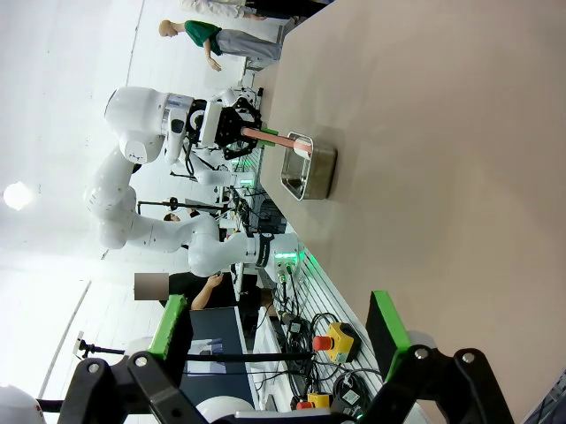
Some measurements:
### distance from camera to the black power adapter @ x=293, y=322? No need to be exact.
104 centimeters

